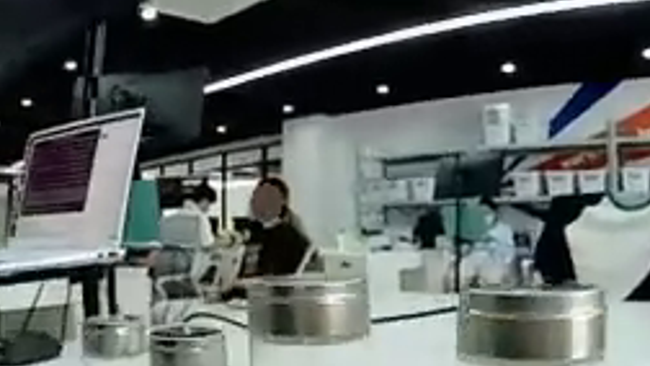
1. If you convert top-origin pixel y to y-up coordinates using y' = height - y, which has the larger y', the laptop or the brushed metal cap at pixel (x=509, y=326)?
The laptop.
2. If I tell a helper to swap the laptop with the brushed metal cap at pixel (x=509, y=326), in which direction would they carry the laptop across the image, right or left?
Right.
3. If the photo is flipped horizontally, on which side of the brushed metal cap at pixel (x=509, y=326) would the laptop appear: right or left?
Right.
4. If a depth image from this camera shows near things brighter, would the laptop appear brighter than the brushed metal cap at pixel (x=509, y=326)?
No.
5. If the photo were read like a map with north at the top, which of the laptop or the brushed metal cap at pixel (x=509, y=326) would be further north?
The laptop.
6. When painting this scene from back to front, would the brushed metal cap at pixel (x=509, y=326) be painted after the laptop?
Yes.
